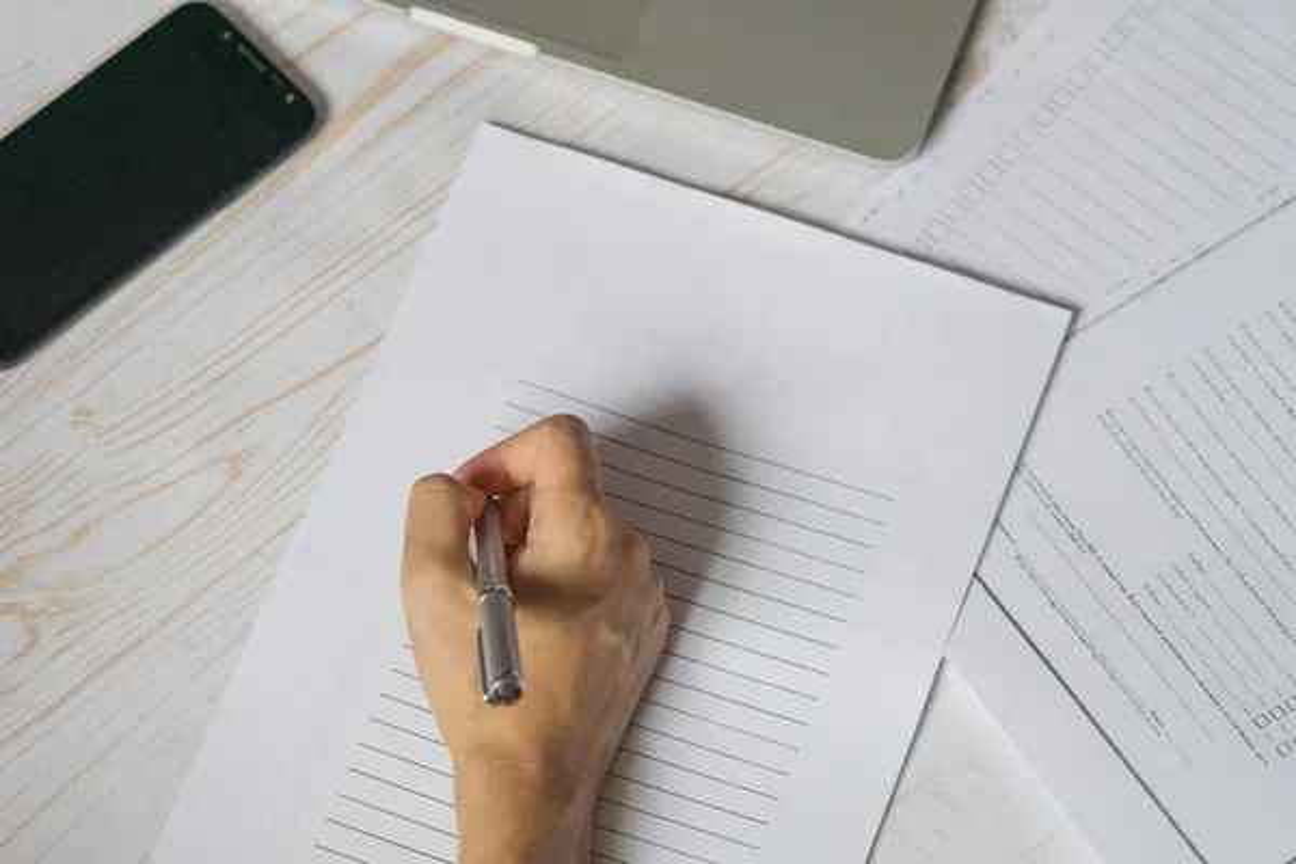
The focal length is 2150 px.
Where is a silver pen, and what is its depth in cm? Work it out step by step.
Position in the image: (495, 614)
Opposite edges: (489, 500), (504, 703)
Apparent size = √((504 - 489)² + (703 - 500)²) = 204 px
Physical size ≈ 6.4 cm
Distance from the camera = focal length · physical size / apparent size = 2150 · 6.4 / 204 = 67.5 cm
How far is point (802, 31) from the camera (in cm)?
79.7
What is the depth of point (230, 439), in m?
0.798
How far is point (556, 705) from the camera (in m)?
0.710
